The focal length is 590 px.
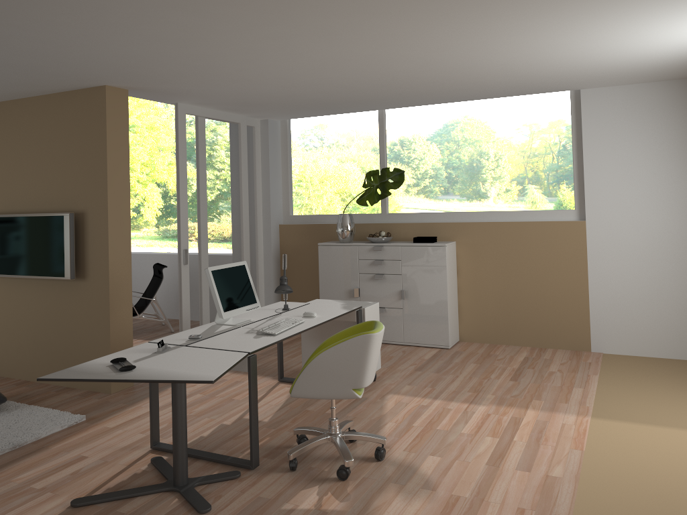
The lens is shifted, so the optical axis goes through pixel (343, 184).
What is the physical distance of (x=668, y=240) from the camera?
5589mm

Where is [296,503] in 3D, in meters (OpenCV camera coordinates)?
(-0.25, 1.66, 3.08)

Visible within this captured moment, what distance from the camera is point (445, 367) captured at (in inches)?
215

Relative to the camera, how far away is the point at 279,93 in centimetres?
568

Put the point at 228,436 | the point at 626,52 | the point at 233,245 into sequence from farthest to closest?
the point at 233,245 > the point at 626,52 > the point at 228,436

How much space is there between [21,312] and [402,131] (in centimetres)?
434

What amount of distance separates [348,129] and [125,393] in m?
3.81

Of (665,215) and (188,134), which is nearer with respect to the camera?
(665,215)

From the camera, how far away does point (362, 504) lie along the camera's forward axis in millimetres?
3046

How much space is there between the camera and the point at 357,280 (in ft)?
21.7

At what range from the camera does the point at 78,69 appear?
4.47 metres

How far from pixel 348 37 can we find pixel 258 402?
290 cm

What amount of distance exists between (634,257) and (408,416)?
2921 mm

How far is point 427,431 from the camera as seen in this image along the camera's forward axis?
3.98 metres

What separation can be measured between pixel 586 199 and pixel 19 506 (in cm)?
523

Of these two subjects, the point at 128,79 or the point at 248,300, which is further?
the point at 128,79

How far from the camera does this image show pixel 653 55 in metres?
4.58

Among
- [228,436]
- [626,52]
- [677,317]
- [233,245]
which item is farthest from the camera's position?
[233,245]

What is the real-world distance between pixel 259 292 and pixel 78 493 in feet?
13.3

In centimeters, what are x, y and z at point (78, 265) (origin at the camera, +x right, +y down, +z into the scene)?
(-233, 71, 518)

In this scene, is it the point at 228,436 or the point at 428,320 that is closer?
the point at 228,436

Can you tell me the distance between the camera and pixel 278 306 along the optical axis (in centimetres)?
503

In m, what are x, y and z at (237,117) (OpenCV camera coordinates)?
(-1.24, -0.79, 6.92)
